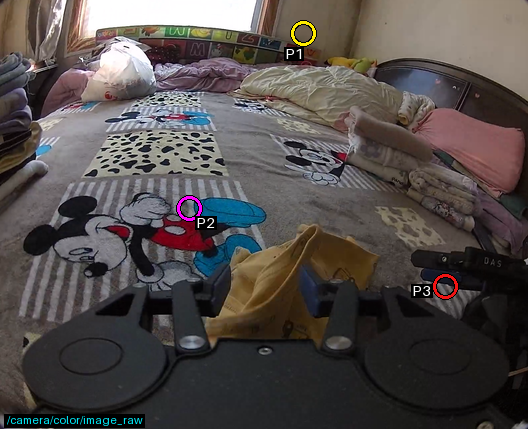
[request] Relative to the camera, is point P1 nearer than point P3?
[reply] nope
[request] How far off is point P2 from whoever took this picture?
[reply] roughly 0.374 meters
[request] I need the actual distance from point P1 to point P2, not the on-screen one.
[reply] roughly 1.851 meters
